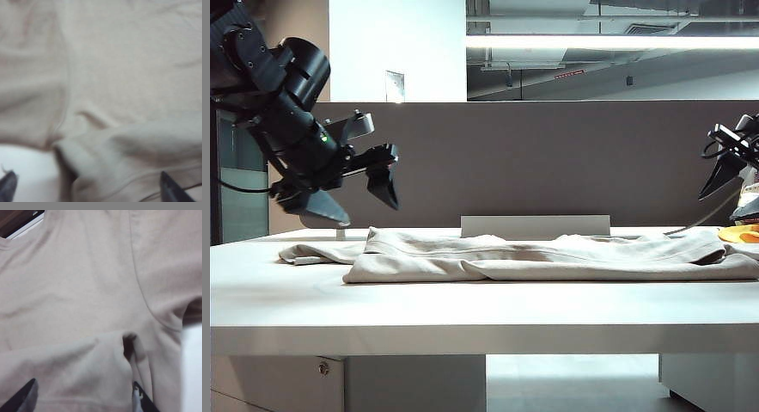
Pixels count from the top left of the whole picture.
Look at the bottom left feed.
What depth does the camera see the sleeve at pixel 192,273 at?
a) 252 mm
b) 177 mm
b)
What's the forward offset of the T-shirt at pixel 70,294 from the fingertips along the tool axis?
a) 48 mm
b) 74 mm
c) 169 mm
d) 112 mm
c)
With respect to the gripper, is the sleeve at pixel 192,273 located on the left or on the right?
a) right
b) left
a)
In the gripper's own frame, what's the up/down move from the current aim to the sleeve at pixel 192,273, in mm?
up: 18 mm
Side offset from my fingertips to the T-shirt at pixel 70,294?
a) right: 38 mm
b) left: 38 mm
b)
